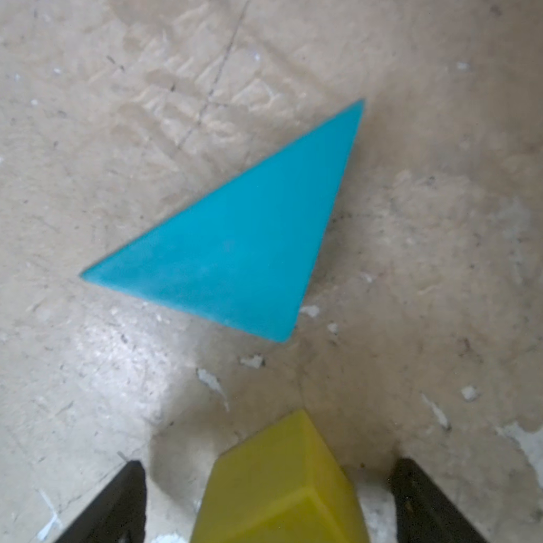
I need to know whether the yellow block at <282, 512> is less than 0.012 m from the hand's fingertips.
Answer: no
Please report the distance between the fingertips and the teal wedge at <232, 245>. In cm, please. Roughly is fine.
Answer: ~7 cm
